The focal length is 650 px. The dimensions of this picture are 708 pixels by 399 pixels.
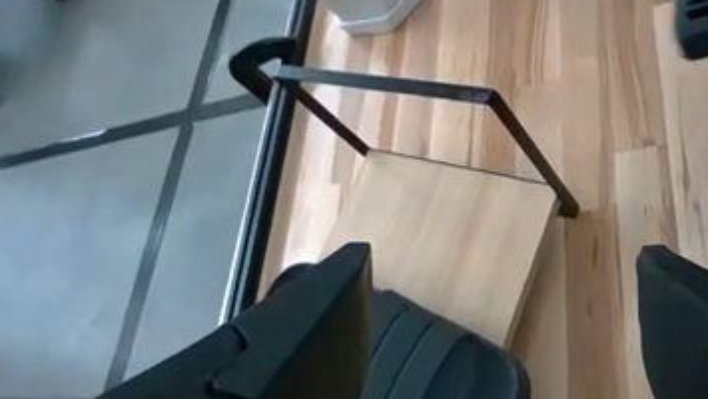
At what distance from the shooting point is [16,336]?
8.210 ft

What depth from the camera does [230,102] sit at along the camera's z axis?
94.60 inches

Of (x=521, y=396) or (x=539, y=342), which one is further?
(x=539, y=342)

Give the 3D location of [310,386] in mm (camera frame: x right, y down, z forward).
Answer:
(-5, 21, 77)

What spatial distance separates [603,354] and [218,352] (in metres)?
0.452

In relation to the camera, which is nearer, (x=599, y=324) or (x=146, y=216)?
(x=599, y=324)

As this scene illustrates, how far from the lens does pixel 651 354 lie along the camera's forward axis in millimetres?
94

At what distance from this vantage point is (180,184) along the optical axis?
7.741ft

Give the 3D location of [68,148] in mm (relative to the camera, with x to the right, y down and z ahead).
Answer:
(-1165, -217, 2876)

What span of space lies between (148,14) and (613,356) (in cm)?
294.1

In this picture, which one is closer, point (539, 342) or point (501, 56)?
point (539, 342)

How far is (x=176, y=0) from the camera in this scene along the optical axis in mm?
2944

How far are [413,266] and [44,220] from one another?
2.521 m

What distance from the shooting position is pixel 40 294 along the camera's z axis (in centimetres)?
253.5

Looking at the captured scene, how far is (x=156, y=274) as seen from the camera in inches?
87.73

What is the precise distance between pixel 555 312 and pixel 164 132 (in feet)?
7.372

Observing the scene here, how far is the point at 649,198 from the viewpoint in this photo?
489mm

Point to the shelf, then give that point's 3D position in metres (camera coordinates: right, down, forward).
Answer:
(431, 230), at (0.066, 0.026, 0.542)
